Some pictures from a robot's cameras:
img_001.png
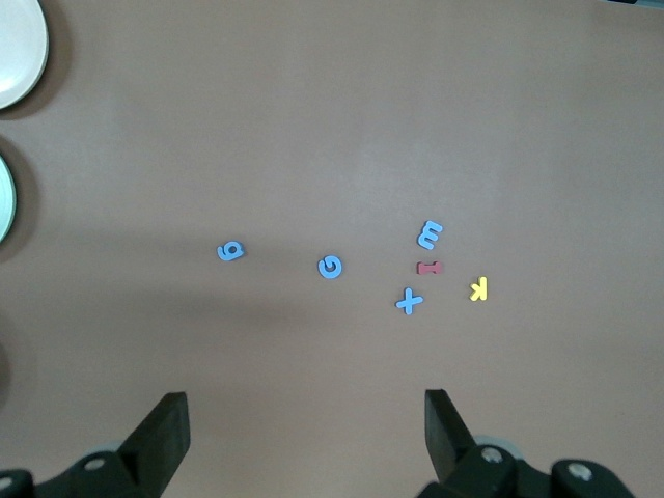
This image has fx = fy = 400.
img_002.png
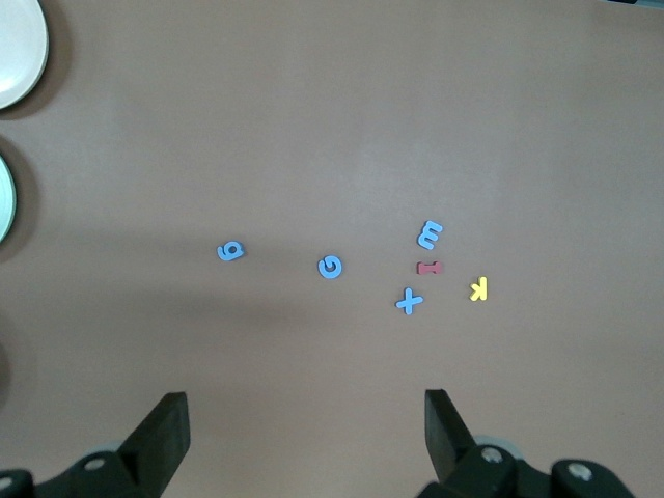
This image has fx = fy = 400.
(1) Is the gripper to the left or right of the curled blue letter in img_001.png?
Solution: right
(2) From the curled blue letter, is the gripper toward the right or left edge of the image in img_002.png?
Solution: right
